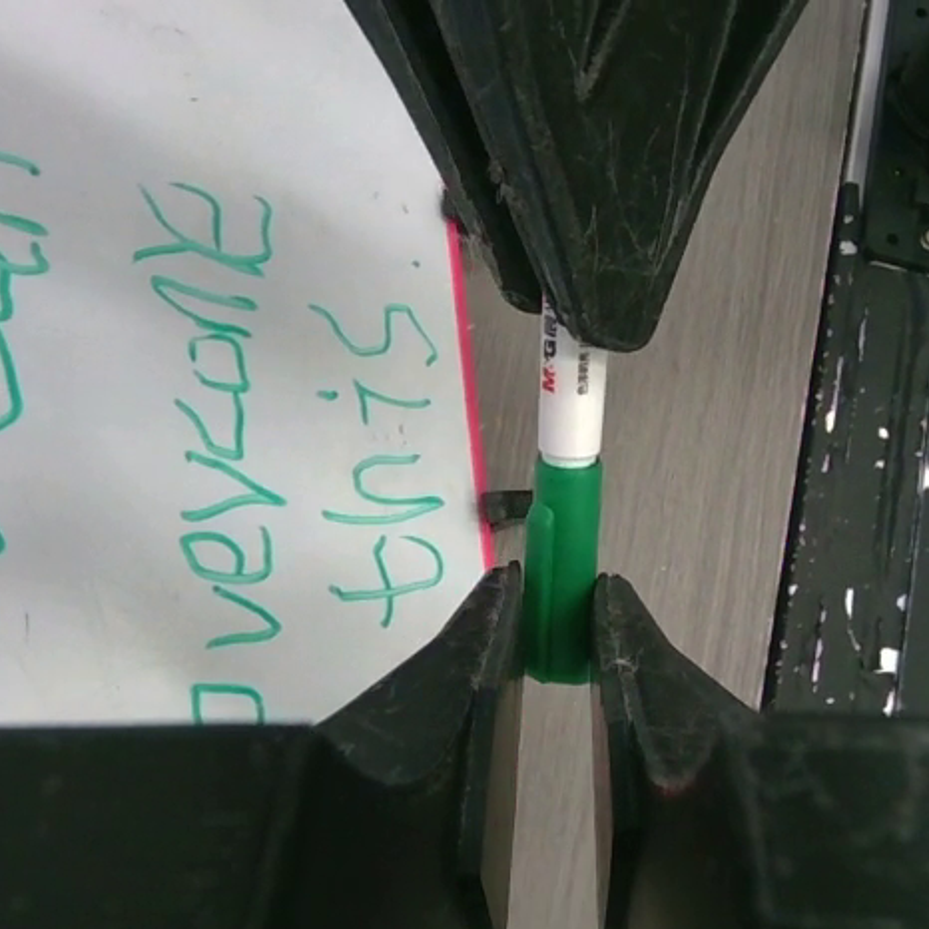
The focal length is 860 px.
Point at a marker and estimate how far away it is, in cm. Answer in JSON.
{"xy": [563, 523], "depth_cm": 13.6}
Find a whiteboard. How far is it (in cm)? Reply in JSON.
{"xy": [98, 449], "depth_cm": 25.3}
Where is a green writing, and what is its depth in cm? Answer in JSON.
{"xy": [387, 593], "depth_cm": 33.2}
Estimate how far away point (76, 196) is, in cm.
25.9
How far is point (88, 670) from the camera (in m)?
0.240
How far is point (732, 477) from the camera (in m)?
0.430
